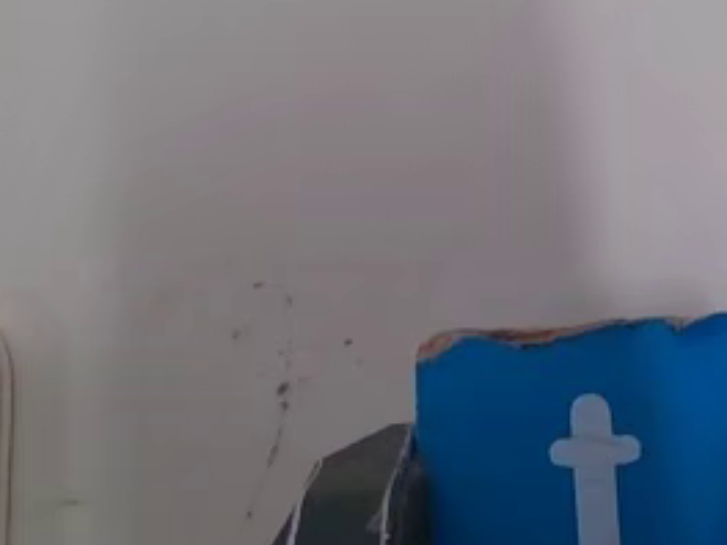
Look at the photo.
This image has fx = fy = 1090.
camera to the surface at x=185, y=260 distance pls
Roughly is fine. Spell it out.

Twelve centimetres.

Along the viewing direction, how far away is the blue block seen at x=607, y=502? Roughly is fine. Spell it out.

Nine centimetres.

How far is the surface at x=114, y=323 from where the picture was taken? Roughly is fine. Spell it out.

Twelve centimetres.

